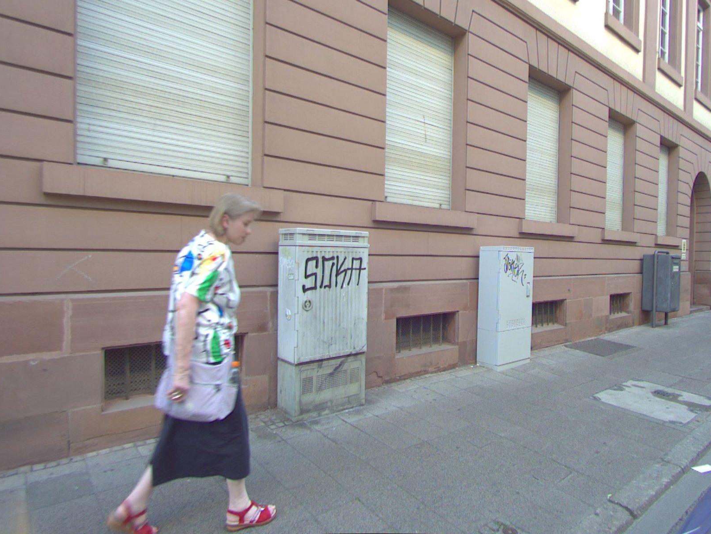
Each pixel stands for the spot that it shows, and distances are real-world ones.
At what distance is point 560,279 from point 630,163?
12.7 feet

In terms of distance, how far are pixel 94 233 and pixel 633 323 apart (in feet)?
30.1

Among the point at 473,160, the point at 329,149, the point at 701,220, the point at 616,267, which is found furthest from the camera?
the point at 701,220

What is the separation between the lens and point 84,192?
2.99 m

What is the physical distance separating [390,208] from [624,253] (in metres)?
6.07

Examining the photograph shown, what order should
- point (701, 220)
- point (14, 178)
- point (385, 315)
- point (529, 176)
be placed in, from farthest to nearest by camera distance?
point (701, 220) → point (529, 176) → point (385, 315) → point (14, 178)

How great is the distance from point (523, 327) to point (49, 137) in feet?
16.8

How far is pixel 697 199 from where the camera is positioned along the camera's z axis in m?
12.4

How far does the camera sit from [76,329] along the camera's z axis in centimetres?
297

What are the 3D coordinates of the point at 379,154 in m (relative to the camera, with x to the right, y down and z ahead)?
(0.26, -1.12, 4.55)

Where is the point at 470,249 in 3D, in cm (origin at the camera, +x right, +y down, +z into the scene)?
(146, -21, 550)

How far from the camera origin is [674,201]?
34.1ft

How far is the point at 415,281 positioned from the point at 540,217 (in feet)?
10.4

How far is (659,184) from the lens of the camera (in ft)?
30.7

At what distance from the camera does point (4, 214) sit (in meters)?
2.78

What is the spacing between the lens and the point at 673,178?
10.4 meters

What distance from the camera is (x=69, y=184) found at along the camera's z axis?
115 inches

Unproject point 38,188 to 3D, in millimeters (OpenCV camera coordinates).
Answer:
(-1994, -479, 2886)

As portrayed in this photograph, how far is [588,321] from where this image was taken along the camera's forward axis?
737 centimetres

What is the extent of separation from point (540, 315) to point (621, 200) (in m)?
3.74

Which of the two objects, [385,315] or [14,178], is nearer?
[14,178]

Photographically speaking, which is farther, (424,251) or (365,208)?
(424,251)

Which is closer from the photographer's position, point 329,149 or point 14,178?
point 14,178
